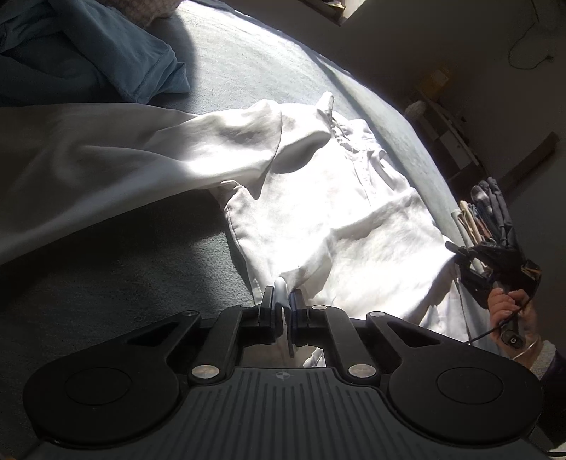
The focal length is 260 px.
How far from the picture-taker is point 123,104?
0.550 ft

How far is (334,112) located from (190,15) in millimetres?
402

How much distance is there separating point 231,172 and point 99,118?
0.118 meters

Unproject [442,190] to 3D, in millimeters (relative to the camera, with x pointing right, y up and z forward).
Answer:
(527, 140, 766)

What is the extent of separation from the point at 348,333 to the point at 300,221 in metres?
0.180

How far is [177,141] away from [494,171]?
1.926 m

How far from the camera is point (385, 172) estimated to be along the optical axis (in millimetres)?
442

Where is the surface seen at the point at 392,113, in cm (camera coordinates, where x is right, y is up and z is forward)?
(43.0, 47.4, 91.8)

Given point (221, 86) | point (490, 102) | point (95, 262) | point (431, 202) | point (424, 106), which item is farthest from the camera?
point (490, 102)

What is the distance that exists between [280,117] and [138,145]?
0.535 ft

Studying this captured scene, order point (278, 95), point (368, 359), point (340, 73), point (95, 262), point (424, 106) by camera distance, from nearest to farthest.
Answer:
point (368, 359), point (95, 262), point (278, 95), point (340, 73), point (424, 106)

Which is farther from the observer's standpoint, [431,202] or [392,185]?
[431,202]

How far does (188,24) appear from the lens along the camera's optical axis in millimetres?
384

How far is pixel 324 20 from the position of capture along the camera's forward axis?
3.807 ft

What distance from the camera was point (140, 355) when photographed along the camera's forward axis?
6.1 cm

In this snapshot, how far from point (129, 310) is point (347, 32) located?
172.3 cm

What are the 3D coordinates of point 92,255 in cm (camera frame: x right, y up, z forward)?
(-11.8, -1.4, 13.2)

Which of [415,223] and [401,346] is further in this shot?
[415,223]

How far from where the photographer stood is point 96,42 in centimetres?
12.9

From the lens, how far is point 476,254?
14.20 inches

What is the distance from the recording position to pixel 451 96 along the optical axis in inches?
58.81

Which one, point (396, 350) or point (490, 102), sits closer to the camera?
point (396, 350)

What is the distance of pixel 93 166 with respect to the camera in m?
0.142
